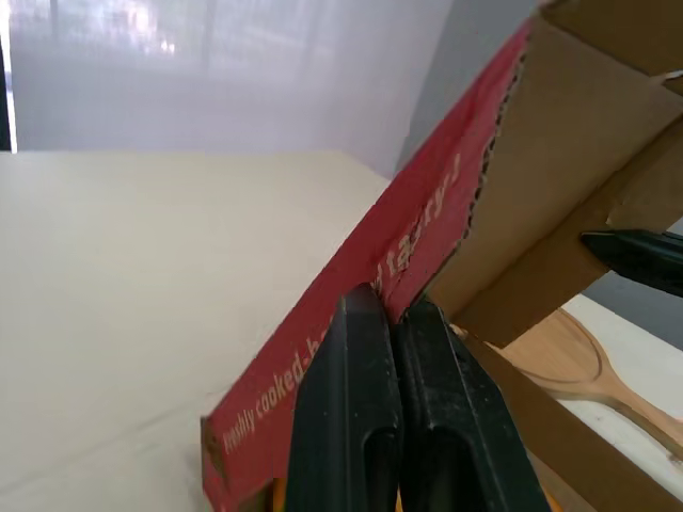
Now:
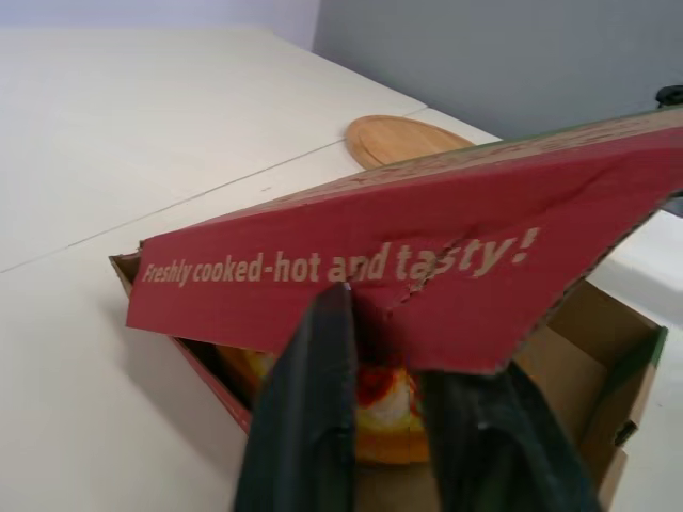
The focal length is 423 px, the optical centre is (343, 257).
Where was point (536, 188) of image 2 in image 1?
on the gripper
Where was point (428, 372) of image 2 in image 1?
on the gripper
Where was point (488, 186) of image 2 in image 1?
on the gripper
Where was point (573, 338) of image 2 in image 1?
out of view
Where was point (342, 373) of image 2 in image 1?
on the gripper
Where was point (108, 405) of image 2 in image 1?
out of view
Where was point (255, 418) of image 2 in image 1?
on the gripper
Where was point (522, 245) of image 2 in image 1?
on the gripper
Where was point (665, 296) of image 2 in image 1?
out of view
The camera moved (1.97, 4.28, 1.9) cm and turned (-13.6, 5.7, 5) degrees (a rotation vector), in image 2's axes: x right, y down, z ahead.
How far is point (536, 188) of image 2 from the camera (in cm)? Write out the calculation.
In image 1: it moves with the camera, so can't triangulate
Depth ≈ 6.8 cm
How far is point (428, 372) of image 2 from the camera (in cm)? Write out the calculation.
In image 1: it moves with the camera, so can't triangulate
Depth ≈ 6.8 cm
